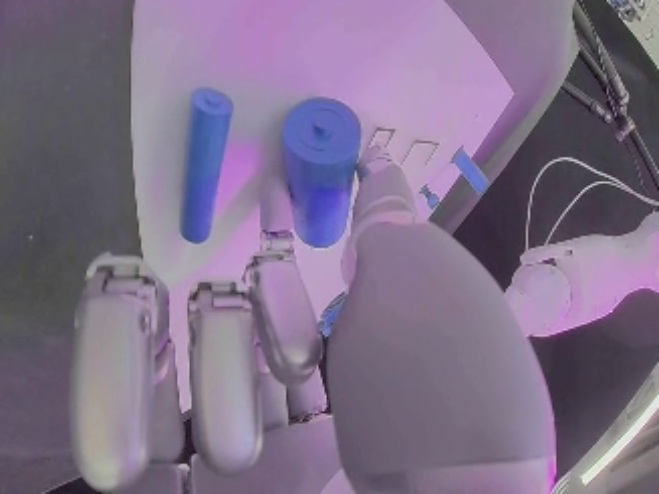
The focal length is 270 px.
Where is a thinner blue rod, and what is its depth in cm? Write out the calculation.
Pixel: (202, 166)
Edges: (194, 243), (213, 91)
Apparent size = √((213 - 194)² + (243 - 91)²) = 153 px
True size ≈ 5.0 cm
Distance from the camera = focal length · true size / apparent size = 270 · 5.0 / 153 = 8.8 cm
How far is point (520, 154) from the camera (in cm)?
60.9
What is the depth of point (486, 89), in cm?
22.0
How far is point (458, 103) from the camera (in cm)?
20.3
